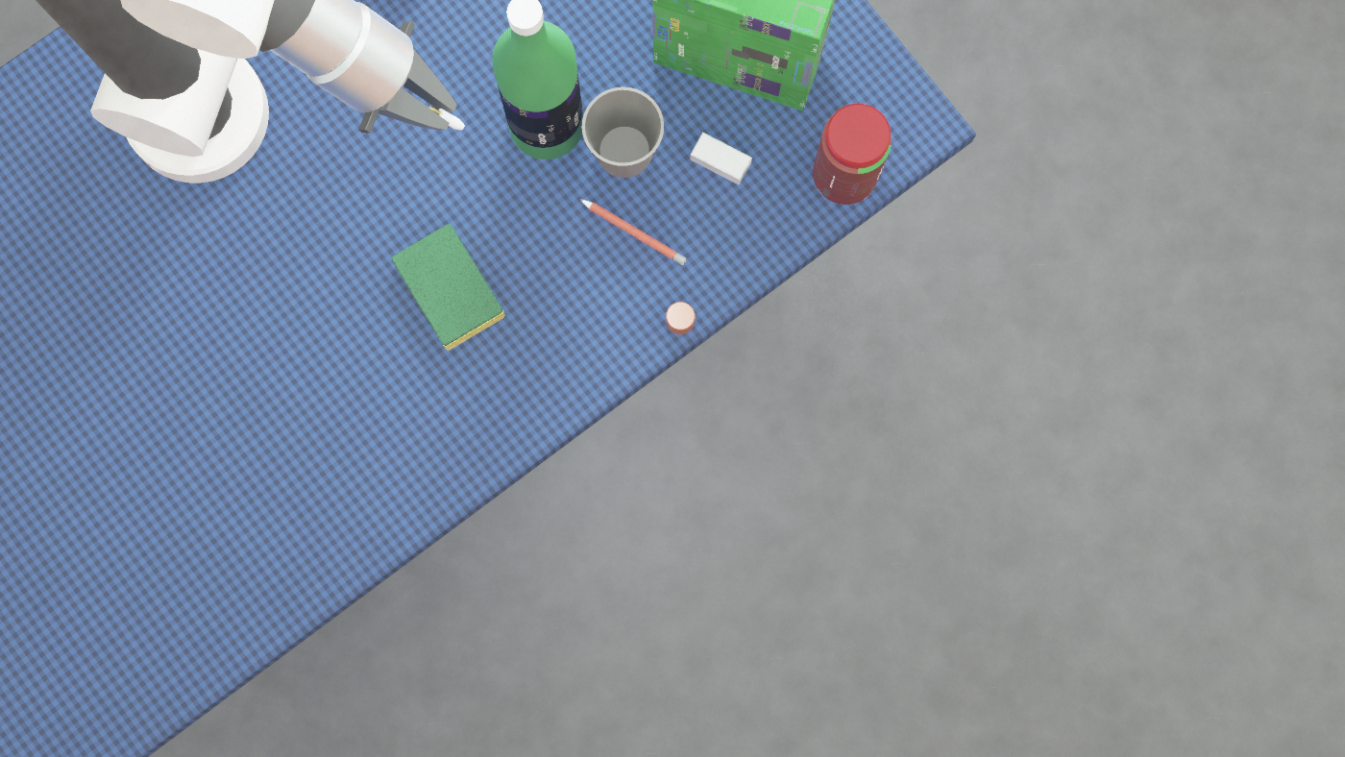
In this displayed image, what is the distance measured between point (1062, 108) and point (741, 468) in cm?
72.5

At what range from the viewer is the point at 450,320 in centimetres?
178.7

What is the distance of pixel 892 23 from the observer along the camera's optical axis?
9.046 feet

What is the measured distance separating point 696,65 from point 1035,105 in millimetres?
1045

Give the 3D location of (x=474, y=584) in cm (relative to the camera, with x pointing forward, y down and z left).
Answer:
(260.4, 29.2, 28.2)

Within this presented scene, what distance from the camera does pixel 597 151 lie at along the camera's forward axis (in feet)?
5.981

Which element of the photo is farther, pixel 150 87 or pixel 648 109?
pixel 648 109

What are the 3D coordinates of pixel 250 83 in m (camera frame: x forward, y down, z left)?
(1.823, -0.294, 0.420)

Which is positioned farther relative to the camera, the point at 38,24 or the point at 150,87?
the point at 38,24

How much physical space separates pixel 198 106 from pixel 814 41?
0.573 m

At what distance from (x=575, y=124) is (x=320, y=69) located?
37.2 centimetres

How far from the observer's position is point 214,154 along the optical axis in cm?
181.0

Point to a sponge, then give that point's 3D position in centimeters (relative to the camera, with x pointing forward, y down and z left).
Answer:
(448, 286), at (179.3, -9.0, 21.9)

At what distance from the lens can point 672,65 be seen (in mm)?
1855

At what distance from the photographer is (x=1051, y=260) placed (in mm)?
2693

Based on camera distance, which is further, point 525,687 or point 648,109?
point 525,687

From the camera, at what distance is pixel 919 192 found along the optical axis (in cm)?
271.0

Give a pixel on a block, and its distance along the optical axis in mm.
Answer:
[721, 158], 1827 mm

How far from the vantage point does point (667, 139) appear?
6.075 feet
